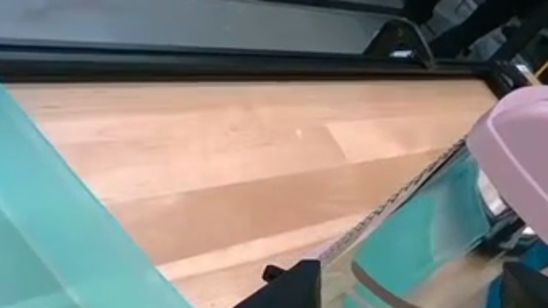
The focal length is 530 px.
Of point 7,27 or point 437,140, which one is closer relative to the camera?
point 437,140

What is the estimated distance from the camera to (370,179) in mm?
462

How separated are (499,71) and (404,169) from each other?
336 mm

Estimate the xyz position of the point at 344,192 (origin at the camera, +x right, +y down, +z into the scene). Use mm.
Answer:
(59, 32, 436)

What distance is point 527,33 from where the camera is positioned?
2284 mm

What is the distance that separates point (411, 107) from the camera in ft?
1.899

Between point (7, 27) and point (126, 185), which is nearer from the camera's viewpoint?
point (126, 185)

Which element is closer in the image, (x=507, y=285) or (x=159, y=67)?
(x=507, y=285)

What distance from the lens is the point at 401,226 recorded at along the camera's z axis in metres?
0.251

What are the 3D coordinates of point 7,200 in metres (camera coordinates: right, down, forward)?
(-0.140, 0.026, 0.306)

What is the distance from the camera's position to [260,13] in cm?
232.9

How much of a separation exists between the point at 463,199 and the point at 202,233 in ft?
0.596

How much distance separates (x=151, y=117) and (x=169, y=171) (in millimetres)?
48

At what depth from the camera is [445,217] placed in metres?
0.233

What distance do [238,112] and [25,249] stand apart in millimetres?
196

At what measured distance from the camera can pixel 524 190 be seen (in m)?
0.198

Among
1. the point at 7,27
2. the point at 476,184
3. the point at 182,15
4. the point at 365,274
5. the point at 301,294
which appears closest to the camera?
the point at 301,294

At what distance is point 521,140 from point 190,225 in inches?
8.62

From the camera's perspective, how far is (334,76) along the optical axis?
53.9 centimetres

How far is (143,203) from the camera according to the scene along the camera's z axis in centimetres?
34.6

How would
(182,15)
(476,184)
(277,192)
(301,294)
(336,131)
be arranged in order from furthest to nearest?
(182,15) > (336,131) > (277,192) > (476,184) > (301,294)

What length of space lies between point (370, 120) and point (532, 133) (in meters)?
0.329

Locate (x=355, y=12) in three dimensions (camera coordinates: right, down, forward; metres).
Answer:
(0.433, -0.733, 2.775)
